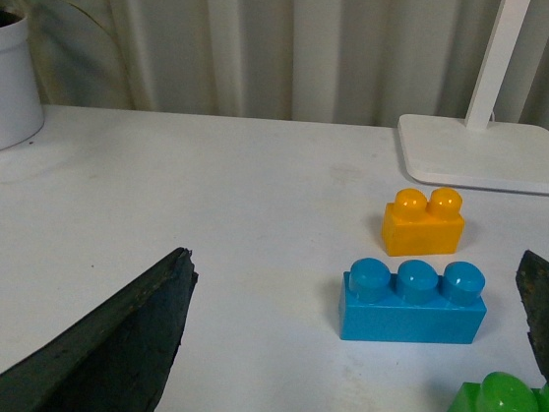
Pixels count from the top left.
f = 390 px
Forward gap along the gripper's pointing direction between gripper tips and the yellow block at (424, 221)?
0.202 m

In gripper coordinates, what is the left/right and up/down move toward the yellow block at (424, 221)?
0.086 m right and 0.127 m down

